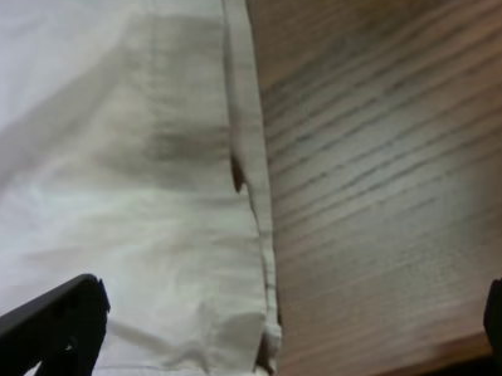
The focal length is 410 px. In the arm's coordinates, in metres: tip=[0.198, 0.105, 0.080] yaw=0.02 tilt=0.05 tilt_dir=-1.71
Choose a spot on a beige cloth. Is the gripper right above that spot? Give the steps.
Beige cloth: pixel (66, 35)
Going straight down, the gripper lands at: (298, 131)
Offset right in the image ~ -0.093 m
Offset up in the image ~ 0.040 m
Image right, in the arm's axes = (cos(yaw), sin(yaw)) = (cos(0.02), sin(0.02)) = (1.000, 0.020)
Image up, in the arm's axes = (-sin(yaw), cos(yaw)) = (-0.020, 1.000)
Move = offset right * image right + offset up * image up = -0.093 * (1.000, 0.020) + 0.040 * (-0.020, 1.000) = (-0.094, 0.038) m
Target = tip + move = (0.198, 0.105) + (-0.094, 0.038) = (0.104, 0.143) m
Distance to move = sqrt((-0.094)**2 + 0.038**2) = 0.101 m
Lined up (within 0.02 m)? 0.101 >= 0.02, so no
